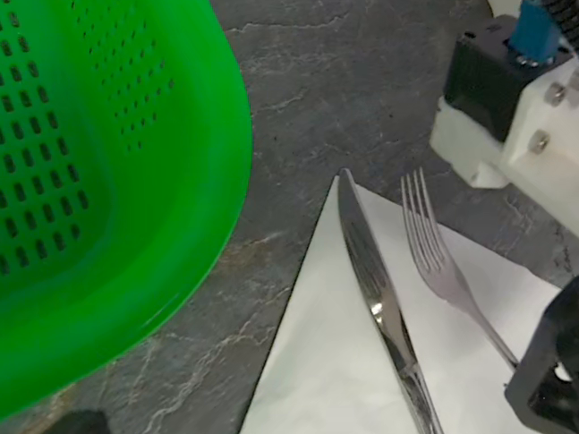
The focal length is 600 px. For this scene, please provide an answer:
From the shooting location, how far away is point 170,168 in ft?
0.683

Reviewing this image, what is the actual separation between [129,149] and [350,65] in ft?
0.413

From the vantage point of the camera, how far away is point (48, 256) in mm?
264

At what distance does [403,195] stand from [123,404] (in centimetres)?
15.0

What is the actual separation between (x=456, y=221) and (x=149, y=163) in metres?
0.163

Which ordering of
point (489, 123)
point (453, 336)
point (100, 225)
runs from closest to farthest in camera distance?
point (489, 123) → point (100, 225) → point (453, 336)

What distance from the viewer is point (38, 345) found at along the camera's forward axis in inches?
6.72

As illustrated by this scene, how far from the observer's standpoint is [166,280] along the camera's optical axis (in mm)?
180

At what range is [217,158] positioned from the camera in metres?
0.189

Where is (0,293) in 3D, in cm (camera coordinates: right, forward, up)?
(-10.5, 25.8, -2.3)

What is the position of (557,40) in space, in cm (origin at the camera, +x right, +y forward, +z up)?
(8.5, 17.3, 5.1)

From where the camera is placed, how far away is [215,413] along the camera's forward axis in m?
0.270

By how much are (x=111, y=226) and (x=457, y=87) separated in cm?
15.4

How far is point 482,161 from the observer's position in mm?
196

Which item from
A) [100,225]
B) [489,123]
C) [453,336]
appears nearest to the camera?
[489,123]

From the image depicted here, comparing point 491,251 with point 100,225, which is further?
point 491,251

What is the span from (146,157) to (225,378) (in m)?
0.094

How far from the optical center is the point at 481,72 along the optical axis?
0.183 metres

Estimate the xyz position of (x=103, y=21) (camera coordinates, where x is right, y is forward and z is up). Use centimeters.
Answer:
(-7.0, 24.0, 7.2)

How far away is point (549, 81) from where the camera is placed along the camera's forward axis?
0.563 feet

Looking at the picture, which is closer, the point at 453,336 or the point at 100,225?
the point at 100,225
